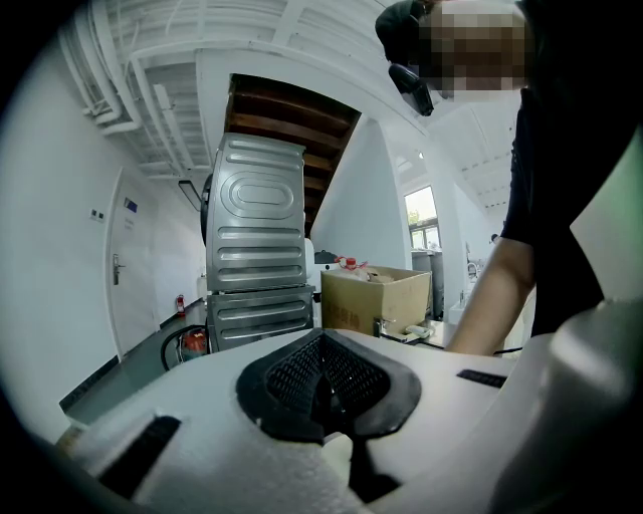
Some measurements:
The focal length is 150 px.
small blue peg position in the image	No small blue peg in this image.
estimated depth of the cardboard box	69 cm.
